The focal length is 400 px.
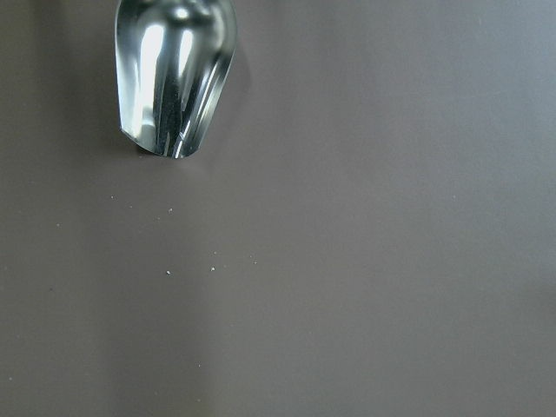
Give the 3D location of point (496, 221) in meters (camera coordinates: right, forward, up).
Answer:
(0.190, 0.351, -0.013)

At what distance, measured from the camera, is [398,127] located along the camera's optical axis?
35.0 cm

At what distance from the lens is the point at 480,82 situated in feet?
1.144

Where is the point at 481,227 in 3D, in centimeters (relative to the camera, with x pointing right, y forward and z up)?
(17.7, 35.1, -1.7)

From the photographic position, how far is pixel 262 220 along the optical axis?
13.91 inches

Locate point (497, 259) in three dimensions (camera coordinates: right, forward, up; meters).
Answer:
(0.191, 0.351, -0.046)

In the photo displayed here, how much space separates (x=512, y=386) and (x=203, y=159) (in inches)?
13.31

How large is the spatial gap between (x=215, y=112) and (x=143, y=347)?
217 millimetres

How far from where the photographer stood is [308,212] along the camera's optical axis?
0.353 meters

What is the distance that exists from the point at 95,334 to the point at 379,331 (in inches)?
9.88

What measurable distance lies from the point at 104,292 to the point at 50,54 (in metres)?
0.216

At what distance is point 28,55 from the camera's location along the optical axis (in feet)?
1.160

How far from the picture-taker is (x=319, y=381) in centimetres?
35.5

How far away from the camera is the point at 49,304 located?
1.172 feet

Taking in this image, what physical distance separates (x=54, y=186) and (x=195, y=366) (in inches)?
7.97

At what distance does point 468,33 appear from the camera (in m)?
0.348

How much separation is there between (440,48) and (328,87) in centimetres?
10.2

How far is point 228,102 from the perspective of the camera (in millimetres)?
352
